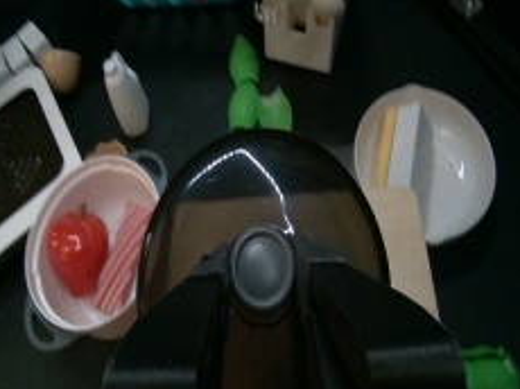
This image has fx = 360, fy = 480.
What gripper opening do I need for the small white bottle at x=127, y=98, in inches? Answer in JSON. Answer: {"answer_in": 1.2}
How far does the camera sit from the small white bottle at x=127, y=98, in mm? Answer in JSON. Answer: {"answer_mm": 349}
